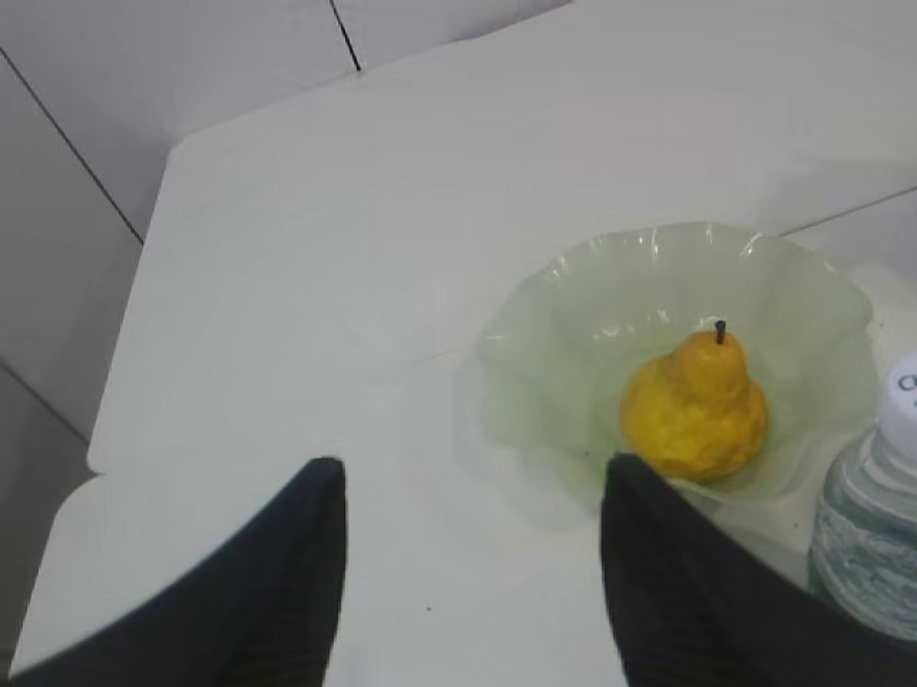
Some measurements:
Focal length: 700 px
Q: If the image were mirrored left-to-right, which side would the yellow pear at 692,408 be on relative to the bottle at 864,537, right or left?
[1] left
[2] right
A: 2
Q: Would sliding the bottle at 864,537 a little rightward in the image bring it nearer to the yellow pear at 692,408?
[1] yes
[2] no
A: 2
